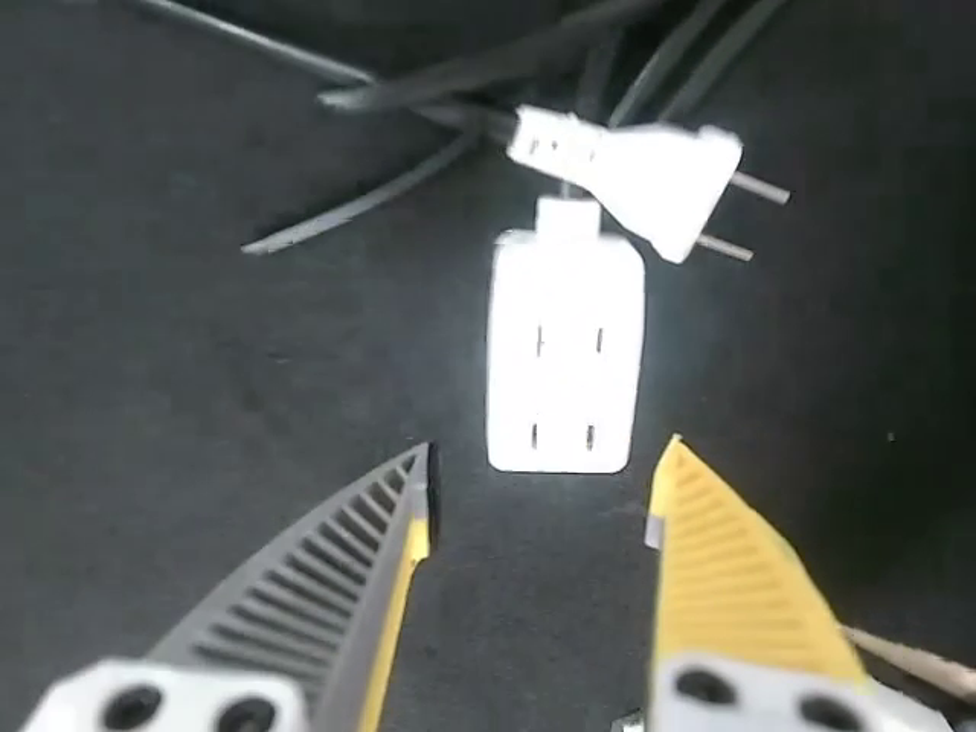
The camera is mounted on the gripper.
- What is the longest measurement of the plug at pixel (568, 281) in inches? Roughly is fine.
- 2 in.
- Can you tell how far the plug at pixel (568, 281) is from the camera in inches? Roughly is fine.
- 5 in.
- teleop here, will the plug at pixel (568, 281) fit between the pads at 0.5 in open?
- No.
